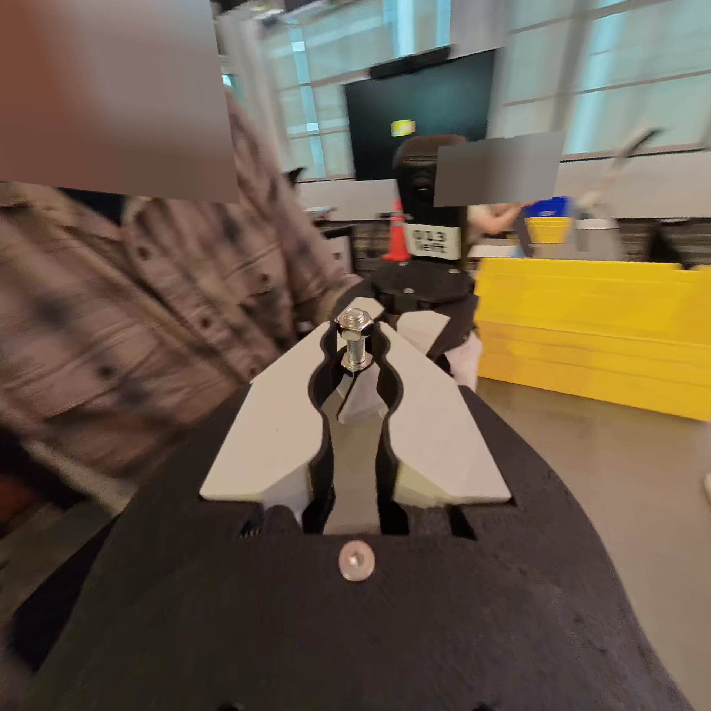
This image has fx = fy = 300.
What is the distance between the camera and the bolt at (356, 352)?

~6.0 in

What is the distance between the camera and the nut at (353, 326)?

~5.6 in

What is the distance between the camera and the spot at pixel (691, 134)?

~133.5 in

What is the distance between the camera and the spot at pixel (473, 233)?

~87.5 in

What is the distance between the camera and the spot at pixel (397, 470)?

~2.7 in

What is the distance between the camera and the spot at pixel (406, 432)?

~3.1 in

